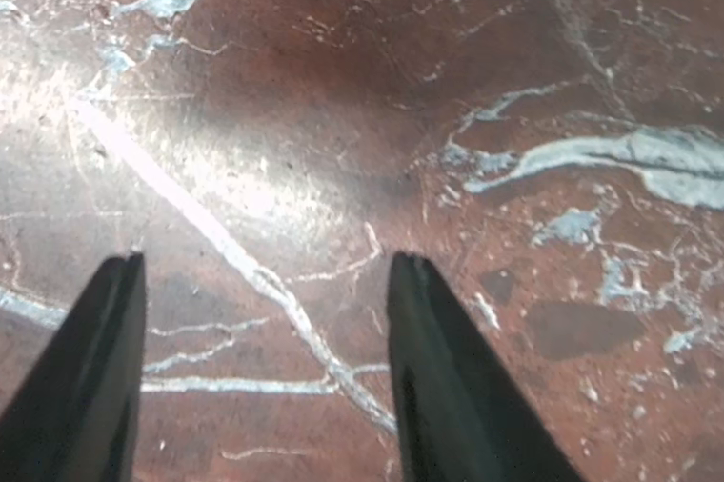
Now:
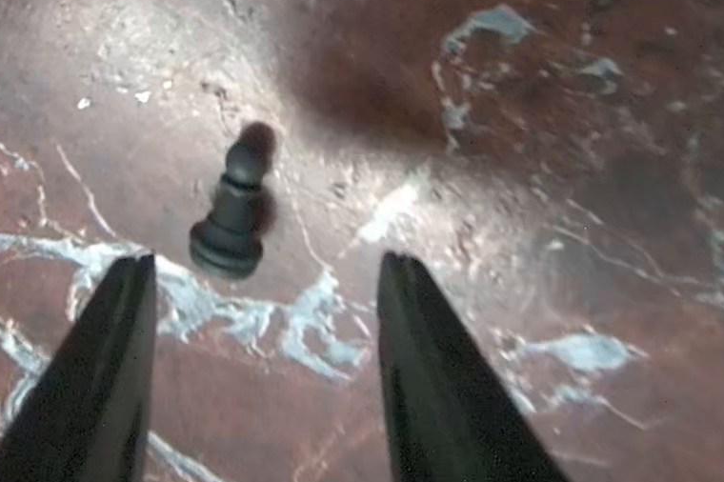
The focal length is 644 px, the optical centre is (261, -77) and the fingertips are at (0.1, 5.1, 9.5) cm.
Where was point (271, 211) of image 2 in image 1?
out of view
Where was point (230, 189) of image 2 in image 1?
out of view
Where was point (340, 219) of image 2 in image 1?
out of view
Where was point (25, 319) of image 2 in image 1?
out of view
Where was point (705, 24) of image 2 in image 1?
out of view
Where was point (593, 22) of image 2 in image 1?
out of view
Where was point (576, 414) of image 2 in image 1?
[165, 58]
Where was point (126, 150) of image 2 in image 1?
out of view
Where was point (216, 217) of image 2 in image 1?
out of view
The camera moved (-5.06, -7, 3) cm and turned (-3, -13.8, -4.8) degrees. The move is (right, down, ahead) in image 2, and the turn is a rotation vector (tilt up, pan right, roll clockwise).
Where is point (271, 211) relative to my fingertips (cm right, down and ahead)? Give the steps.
Same point in image 1: out of view, so can't triangulate
Depth by eye ≈ 14.1 cm
Right of the camera ≈ 0.2 cm
Down from the camera ≈ 5.9 cm
Offset = (right, down, depth) - fingertips = (0.2, 5.9, 14.1) - (0.1, 5.1, 9.5) = (0.1, 0.8, 4.6) cm
Between the fingers? no
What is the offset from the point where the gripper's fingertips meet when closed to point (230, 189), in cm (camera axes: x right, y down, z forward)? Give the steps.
Same point in image 1: out of view, so can't triangulate
Depth by eye ≈ 13.2 cm
Right of the camera ≈ -0.6 cm
Down from the camera ≈ 5.1 cm
Offset = (right, down, depth) - fingertips = (-0.6, 5.1, 13.2) - (0.1, 5.1, 9.5) = (-0.7, 0.0, 3.7) cm
Between the fingers? no
